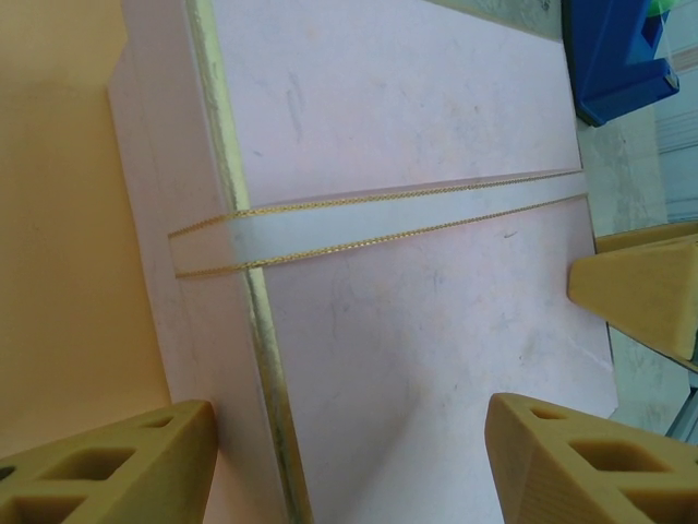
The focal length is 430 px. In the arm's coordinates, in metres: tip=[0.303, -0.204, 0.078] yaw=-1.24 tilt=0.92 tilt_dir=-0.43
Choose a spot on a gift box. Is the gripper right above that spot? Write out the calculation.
Gift box: at (354, 177)
Spot straight below the gripper: (348, 414)
Error right in the image ≈ -0.006 m
Error up in the image ≈ 0.051 m
Image right, in the arm's axes = (cos(yaw), sin(yaw)) = (cos(-1.24), sin(-1.24)) = (0.325, -0.946)
Image up, in the arm's axes = (-sin(yaw), cos(yaw)) = (0.946, 0.325)
Move = error right · image right + error up · image up = -0.006 · (0.325, -0.946) + 0.051 · (0.946, 0.325) = (0.046, 0.022) m
Goal = tip + move = (0.303, -0.204) + (0.046, 0.022) = (0.349, -0.182) m
Length of the move = √(0.046² + 0.022²) = 0.051 m
Lined up (within 0.02 m)? 0.051 ≥ 0.02, so no
